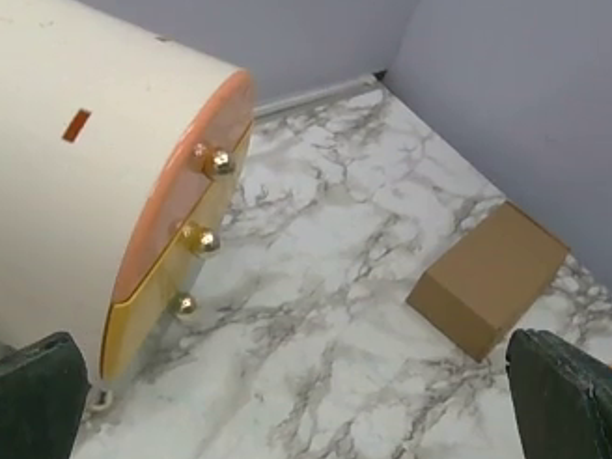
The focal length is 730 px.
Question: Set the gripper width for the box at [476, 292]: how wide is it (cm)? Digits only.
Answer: 9.3

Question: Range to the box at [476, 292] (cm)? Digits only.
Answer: 71.4

